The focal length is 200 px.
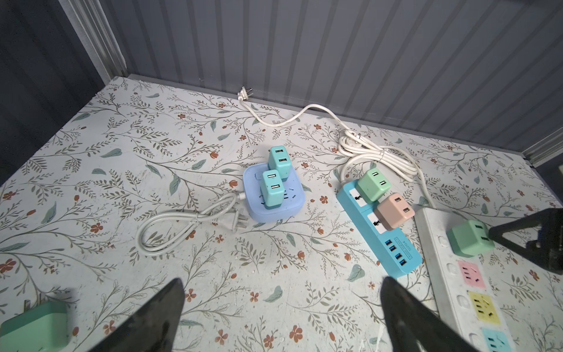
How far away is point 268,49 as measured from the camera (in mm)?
454

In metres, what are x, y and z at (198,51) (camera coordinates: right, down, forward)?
(-0.197, -0.277, 0.468)

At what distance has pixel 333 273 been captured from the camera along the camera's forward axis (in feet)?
0.996

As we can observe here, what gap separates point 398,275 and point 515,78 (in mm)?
528

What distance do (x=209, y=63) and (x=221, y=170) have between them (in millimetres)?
283

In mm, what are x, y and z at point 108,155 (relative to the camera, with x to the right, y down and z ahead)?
(-310, -35, 353)

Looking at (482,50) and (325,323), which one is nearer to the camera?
(325,323)

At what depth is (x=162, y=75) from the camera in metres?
0.519

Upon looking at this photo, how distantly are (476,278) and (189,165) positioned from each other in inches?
19.90

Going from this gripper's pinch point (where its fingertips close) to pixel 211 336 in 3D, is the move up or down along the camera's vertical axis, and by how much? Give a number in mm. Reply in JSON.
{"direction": "down", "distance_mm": 131}

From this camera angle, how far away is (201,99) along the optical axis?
47.6 centimetres

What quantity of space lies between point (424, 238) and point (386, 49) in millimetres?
372

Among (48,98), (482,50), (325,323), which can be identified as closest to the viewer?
(325,323)

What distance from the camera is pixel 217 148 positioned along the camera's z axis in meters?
0.402

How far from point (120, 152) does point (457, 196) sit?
0.692 meters

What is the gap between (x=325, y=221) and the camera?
35.1 cm

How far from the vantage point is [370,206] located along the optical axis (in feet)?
1.133

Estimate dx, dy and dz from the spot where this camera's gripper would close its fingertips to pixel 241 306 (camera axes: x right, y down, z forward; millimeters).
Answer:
(-53, 110, 167)

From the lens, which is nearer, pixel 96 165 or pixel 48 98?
pixel 96 165

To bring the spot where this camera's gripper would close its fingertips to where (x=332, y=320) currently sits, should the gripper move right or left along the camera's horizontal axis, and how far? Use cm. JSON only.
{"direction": "right", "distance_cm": 6.9}

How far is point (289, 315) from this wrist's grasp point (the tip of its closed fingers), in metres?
0.211

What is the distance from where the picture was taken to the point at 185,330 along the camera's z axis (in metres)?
0.239

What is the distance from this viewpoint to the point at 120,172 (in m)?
0.339

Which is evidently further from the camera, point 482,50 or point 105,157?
point 482,50

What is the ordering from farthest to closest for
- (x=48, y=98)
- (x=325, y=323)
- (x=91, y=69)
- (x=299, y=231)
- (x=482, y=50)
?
(x=91, y=69)
(x=482, y=50)
(x=48, y=98)
(x=299, y=231)
(x=325, y=323)

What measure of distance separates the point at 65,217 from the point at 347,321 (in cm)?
42.4

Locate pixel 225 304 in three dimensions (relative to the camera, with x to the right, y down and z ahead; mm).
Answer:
(-74, 157, 260)
